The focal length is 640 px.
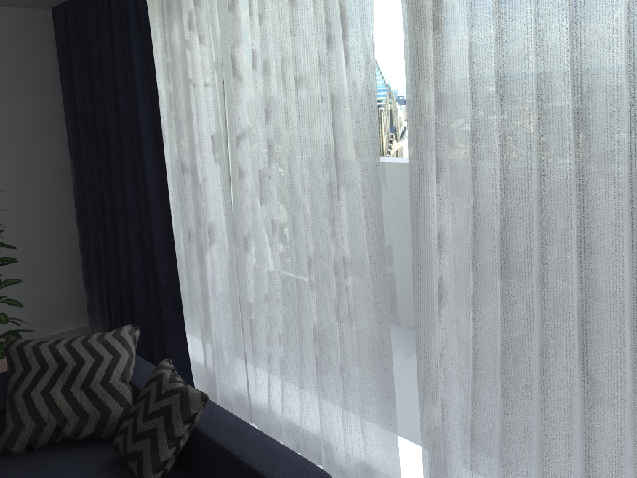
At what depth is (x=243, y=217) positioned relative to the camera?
3.16 meters

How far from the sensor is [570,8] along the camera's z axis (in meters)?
1.65

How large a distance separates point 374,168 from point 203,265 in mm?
1578

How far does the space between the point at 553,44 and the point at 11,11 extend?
413 centimetres

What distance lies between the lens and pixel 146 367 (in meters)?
3.19

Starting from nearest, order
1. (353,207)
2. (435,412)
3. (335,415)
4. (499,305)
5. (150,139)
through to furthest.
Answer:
1. (499,305)
2. (435,412)
3. (353,207)
4. (335,415)
5. (150,139)

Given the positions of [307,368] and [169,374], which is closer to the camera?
[169,374]

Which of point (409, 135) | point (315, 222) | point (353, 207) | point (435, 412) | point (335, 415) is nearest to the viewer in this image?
point (409, 135)

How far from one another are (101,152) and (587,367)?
3.45 metres

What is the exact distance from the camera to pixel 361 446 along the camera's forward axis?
9.44ft

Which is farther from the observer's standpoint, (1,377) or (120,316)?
(120,316)

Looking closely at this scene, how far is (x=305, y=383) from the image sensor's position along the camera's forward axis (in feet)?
10.1

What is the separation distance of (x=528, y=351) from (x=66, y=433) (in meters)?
1.95

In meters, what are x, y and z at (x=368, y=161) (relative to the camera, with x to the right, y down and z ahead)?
(0.20, -0.30, 2.50)

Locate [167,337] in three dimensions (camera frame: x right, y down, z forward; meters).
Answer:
(-0.93, 0.60, 4.03)

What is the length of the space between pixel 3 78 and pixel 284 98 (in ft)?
9.17

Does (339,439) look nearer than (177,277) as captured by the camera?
Yes

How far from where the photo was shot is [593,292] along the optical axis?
1780mm

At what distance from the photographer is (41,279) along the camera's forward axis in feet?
16.1

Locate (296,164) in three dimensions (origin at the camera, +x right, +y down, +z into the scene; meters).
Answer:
(-0.10, -0.33, 2.86)

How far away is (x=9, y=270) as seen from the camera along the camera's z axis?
4.77 meters

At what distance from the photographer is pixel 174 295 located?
3926 mm

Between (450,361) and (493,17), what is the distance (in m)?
1.15
